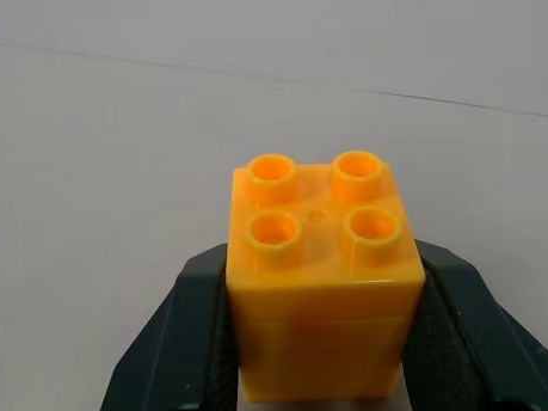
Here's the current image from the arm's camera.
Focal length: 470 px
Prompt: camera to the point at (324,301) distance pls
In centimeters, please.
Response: Estimated at 7.4 cm.

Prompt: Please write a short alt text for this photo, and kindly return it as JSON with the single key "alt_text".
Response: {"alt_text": "A yellow-orange toy building block with four round studs between two dark gripper fingers, above a pale surface"}

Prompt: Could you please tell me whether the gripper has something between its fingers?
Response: Yes, it does.

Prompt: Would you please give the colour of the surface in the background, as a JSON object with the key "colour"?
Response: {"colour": "light grey"}

